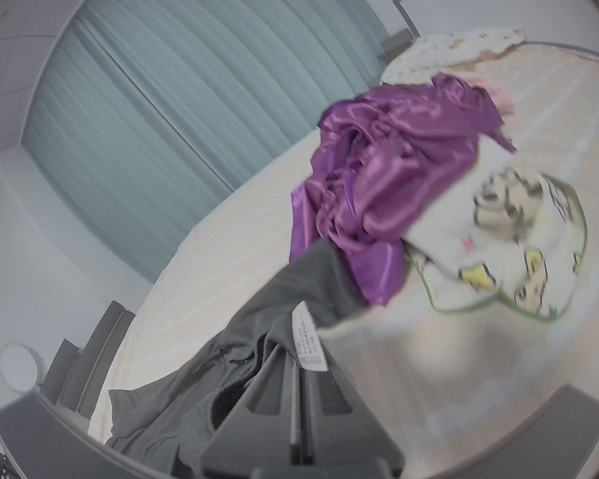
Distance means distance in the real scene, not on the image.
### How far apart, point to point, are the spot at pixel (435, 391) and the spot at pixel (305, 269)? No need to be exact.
approximately 128 mm

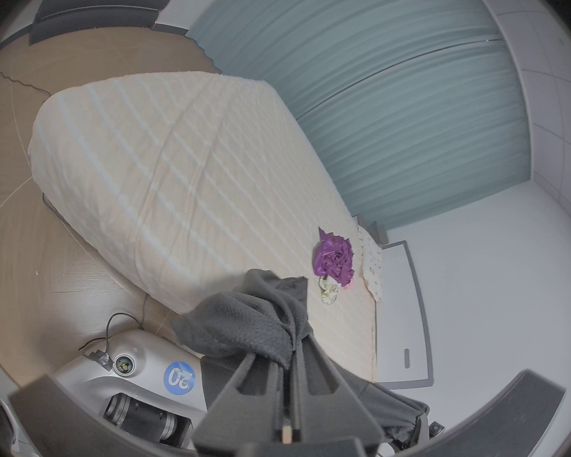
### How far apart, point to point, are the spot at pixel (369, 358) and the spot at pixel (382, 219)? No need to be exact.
approximately 1620 mm

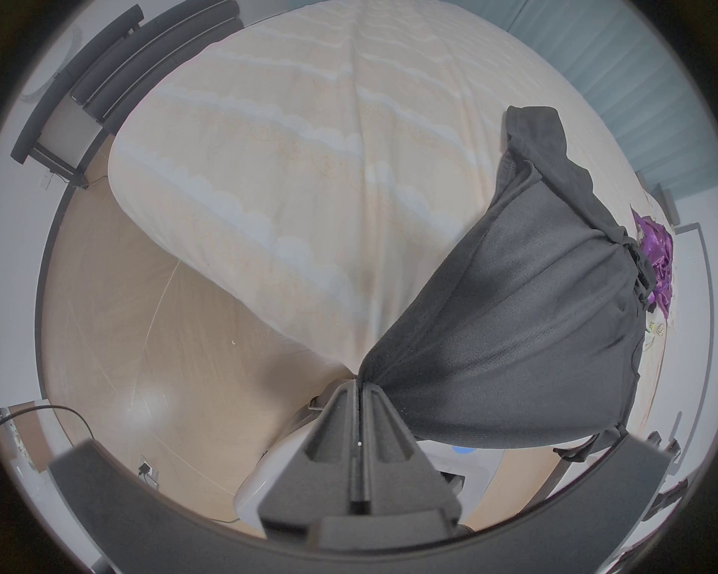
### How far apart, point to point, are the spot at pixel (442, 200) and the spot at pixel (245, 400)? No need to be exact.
approximately 671 mm

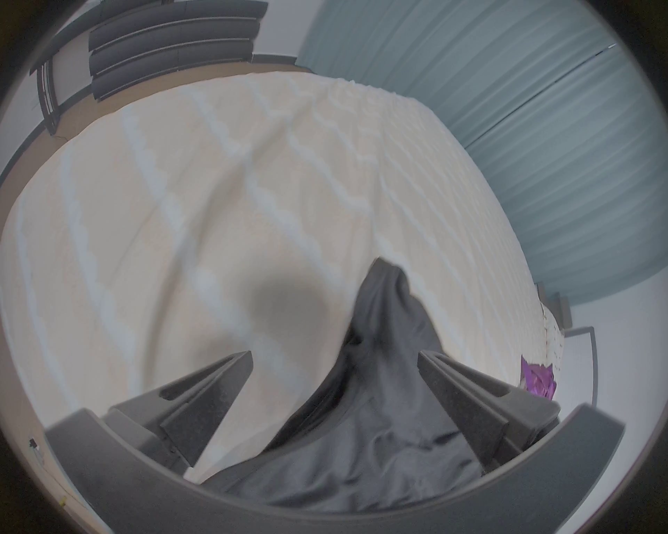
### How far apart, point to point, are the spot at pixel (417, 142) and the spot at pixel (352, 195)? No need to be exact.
approximately 323 mm

